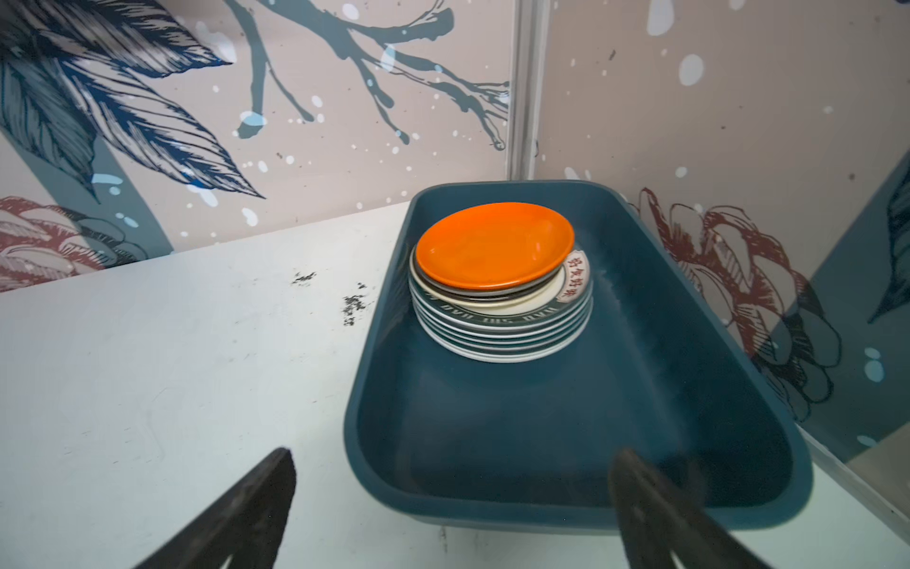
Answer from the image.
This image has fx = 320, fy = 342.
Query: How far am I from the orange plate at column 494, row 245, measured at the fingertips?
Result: The fingertips are 243mm from the orange plate.
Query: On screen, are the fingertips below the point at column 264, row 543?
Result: No.
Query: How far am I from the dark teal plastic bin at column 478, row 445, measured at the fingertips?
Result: The fingertips are 159mm from the dark teal plastic bin.
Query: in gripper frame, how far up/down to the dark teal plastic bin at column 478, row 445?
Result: The TCP, moving up or down in the gripper's own frame to center on the dark teal plastic bin at column 478, row 445, needs to go 122mm down.
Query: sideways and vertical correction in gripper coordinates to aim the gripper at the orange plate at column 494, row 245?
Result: The sideways and vertical offset from the gripper's axis to the orange plate at column 494, row 245 is 44mm right and 28mm down.
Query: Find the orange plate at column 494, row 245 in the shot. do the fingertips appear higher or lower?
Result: In the shot, the fingertips appear lower than the orange plate at column 494, row 245.
